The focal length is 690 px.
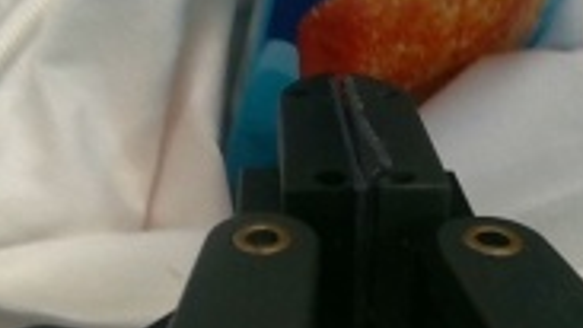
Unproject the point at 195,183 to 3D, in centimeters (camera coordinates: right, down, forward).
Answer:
(-2.2, 0.4, 16.1)

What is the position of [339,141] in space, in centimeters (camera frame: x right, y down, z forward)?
(0.7, -0.3, 9.8)

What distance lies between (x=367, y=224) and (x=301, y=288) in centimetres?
2.0

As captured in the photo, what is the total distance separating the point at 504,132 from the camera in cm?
16.2

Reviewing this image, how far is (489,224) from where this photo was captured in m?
0.081

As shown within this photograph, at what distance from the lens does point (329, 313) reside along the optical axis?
0.089 metres

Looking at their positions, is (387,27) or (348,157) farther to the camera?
(387,27)

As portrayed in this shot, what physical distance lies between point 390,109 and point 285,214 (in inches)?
1.16

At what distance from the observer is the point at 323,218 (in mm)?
86

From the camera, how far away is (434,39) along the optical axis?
0.156 m

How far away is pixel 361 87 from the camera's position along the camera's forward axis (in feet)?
0.388

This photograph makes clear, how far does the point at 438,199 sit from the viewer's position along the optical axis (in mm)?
85

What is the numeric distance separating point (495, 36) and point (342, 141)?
87 millimetres

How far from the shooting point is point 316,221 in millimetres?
86
